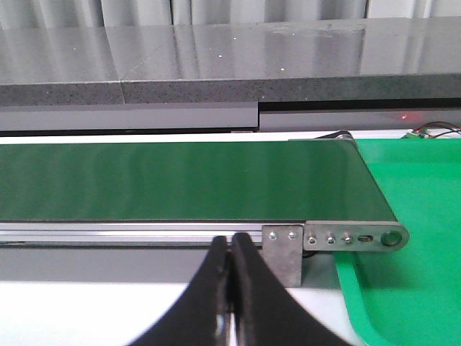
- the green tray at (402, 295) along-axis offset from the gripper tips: 5.8 inches.
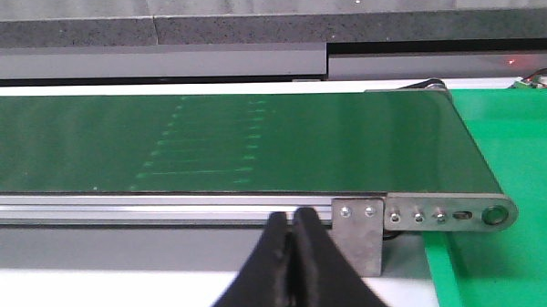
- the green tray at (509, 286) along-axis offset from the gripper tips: 5.8 inches.
